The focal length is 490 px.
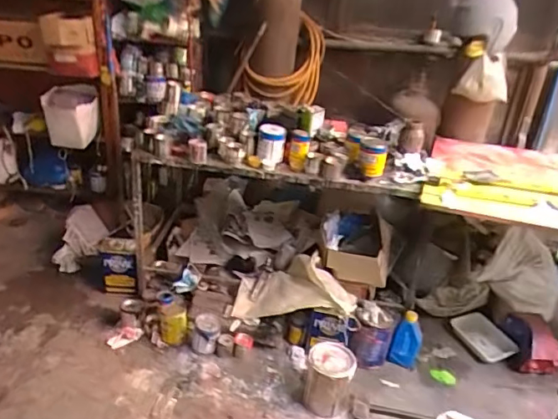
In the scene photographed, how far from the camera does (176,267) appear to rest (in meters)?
2.224

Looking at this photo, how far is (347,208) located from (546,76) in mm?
1022

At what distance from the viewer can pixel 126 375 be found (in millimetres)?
1852

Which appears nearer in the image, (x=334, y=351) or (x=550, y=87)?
(x=334, y=351)

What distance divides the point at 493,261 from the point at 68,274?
1.962m

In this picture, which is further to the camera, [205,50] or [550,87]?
[205,50]

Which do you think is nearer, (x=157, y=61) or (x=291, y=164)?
(x=291, y=164)

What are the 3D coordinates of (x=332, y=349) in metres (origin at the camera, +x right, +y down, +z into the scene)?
(0.198, 0.513, 1.783)

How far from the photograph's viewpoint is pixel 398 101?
2.135m

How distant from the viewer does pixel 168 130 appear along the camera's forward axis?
1.935 metres

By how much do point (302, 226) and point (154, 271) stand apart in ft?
2.434

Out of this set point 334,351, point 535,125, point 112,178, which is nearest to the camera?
point 334,351

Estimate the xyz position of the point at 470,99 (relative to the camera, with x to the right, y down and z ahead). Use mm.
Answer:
(806, -460, 2071)

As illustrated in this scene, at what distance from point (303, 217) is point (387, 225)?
40.4 cm

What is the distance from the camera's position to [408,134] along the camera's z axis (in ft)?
6.503

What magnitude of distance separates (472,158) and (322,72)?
91.8 cm

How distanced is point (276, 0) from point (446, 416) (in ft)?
6.599

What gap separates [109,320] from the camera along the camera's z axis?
2.076m

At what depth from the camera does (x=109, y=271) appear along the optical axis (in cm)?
225.1

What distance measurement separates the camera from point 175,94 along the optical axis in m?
1.994

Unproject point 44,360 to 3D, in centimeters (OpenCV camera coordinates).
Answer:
(-92.5, 59.3, 188.7)

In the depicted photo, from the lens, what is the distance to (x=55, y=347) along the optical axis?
1.958 metres

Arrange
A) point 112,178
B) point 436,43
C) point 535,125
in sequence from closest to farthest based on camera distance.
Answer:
point 436,43 < point 535,125 < point 112,178
